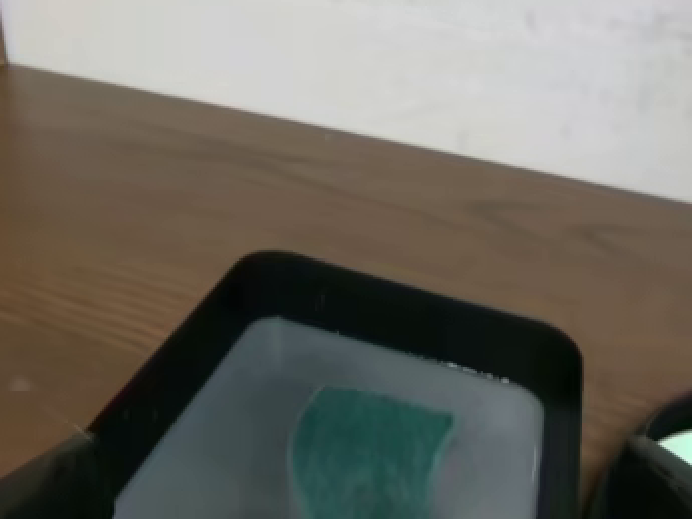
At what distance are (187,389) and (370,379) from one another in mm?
95

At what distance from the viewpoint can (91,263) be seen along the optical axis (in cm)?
41.8

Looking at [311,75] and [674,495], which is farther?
[311,75]

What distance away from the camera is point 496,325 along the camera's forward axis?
346 millimetres

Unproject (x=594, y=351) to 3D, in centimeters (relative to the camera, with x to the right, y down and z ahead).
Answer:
(15.0, 5.5, 39.0)

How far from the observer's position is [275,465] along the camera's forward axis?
11.80 inches

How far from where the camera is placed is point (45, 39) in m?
0.66

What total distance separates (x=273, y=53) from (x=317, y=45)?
44 mm

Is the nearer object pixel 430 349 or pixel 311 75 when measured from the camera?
pixel 430 349

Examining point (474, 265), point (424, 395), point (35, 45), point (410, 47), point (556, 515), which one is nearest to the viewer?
point (556, 515)

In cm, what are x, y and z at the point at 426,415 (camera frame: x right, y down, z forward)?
(3.6, 7.0, 29.2)

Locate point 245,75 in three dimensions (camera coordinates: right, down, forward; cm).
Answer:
(-9.5, -17.5, 61.6)

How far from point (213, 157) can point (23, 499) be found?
50.6 centimetres

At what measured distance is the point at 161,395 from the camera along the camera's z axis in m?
0.30

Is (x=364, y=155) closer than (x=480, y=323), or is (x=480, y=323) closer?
(x=480, y=323)

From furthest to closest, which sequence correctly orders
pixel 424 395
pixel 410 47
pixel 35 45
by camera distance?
pixel 35 45, pixel 410 47, pixel 424 395

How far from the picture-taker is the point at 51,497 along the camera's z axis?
81mm

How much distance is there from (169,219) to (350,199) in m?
0.14

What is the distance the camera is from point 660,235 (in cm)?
51.7

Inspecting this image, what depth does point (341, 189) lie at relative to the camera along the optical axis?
533 mm

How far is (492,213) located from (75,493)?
1.532 feet

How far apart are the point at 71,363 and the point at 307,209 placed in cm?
21.4

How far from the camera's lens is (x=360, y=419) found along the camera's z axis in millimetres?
285
